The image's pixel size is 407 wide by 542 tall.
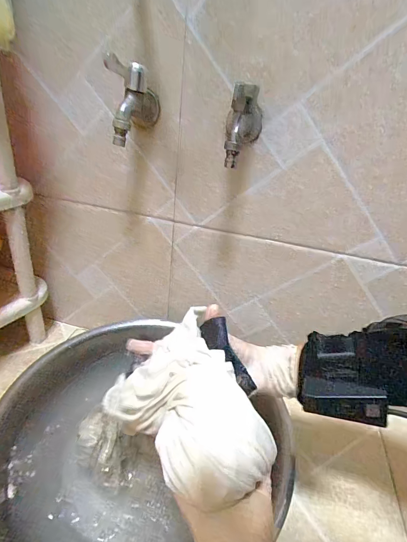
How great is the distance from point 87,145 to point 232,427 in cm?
42.8

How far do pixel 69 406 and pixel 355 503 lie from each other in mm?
406

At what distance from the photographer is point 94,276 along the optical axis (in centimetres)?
57.7

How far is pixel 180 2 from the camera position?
0.35 m

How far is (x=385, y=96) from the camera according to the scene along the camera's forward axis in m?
0.35

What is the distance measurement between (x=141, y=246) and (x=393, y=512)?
0.52 m

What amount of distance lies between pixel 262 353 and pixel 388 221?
0.25 metres

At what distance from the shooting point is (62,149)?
48.0 centimetres

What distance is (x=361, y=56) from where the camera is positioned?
344 mm

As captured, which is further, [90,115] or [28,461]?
[90,115]

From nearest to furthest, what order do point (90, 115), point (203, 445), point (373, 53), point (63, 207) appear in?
point (203, 445) → point (373, 53) → point (90, 115) → point (63, 207)

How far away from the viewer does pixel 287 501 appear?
32.5 cm

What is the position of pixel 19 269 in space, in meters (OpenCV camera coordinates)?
(-0.310, -0.002, 0.529)

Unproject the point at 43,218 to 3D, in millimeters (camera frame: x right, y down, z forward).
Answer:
(-276, -91, 542)

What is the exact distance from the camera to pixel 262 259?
483 mm

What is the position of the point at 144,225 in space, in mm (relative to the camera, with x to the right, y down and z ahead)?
(-95, -74, 504)

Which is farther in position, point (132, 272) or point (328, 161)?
point (132, 272)

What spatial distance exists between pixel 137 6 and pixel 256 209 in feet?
0.92

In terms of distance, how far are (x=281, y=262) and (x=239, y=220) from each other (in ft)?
0.30

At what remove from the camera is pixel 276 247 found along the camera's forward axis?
46.8 centimetres

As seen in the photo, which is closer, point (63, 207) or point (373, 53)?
point (373, 53)

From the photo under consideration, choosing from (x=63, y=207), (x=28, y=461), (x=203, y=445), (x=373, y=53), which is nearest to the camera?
(x=203, y=445)

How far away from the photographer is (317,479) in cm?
43.6
